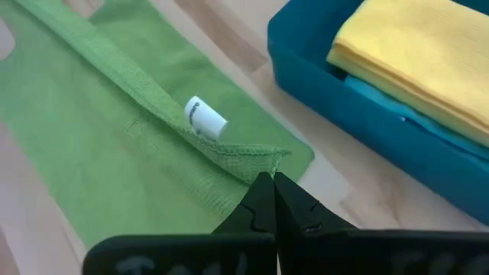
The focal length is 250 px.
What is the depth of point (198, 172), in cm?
22.1
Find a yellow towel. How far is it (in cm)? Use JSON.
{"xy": [411, 43], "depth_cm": 20.9}
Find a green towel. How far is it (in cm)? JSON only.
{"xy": [104, 75], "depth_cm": 25.8}
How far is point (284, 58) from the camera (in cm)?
20.4
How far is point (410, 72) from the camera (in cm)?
20.1
